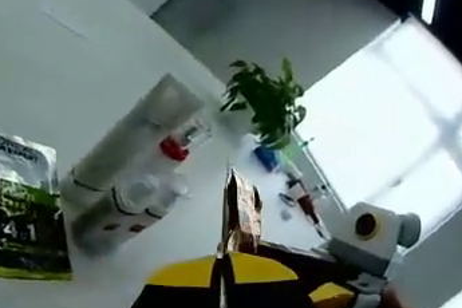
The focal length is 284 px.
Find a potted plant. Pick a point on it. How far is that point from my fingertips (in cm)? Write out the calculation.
Where the fingertips would meet: at (206, 233), depth ≈ 12.4 cm
Potted plant: at (263, 95), depth ≈ 107.6 cm
Ahead = object depth - fingertip depth = 107.6 - 12.4 = 95.2 cm
Right of the fingertips ≈ 20.0 cm
Down from the fingertips ≈ -16.1 cm
Distance = √(ahead² + right² + down²) = √(95.2² + 20.0² + (-16.1)²) = 98.6 cm
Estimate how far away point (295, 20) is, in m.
2.863
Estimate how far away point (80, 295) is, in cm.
21.5
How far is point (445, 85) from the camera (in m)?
1.952
